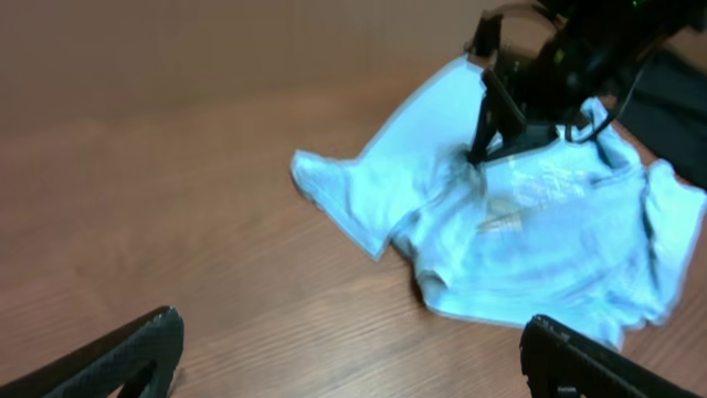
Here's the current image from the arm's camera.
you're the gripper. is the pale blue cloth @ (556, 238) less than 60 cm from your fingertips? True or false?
true
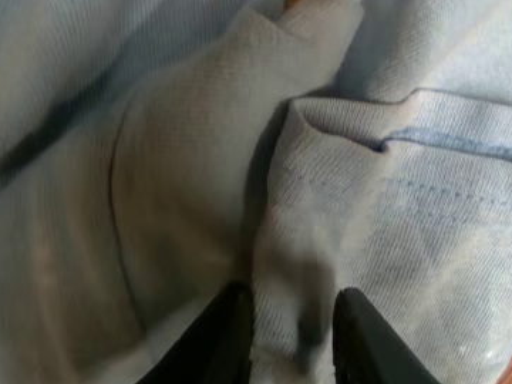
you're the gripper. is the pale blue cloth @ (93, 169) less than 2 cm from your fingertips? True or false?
false
